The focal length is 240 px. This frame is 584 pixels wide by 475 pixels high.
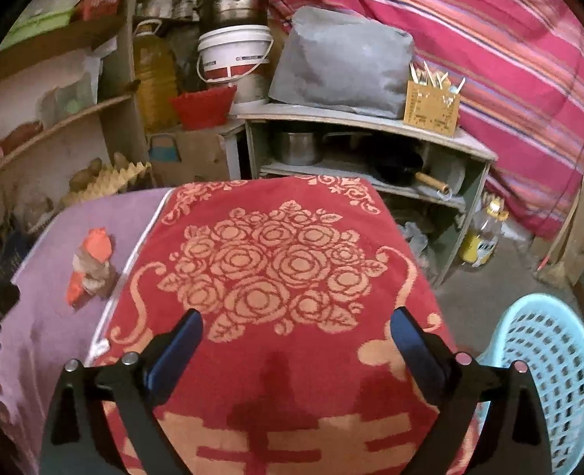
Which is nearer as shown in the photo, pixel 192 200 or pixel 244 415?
pixel 244 415

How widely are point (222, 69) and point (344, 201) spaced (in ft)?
2.457

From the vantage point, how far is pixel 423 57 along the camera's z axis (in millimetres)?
594

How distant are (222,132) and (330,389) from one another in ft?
2.117

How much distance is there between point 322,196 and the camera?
1.128 feet

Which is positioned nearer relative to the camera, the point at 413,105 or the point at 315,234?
the point at 315,234

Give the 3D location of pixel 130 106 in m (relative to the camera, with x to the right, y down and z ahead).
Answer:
(-0.530, -0.431, 0.556)

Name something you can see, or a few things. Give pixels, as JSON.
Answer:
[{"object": "blue basket", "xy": [553, 373]}]

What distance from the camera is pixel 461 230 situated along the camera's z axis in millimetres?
632

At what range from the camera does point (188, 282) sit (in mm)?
228

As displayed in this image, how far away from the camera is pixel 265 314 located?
0.200 meters

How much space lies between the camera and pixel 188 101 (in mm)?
592

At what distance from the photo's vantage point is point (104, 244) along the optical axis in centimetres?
26.2

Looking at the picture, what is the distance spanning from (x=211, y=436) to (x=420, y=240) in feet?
2.867

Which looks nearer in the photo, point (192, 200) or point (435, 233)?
point (192, 200)

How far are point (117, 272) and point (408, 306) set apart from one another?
328 millimetres

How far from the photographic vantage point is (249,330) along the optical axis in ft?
0.613

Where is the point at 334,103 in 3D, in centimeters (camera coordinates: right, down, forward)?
(13.0, -41.8, 65.3)
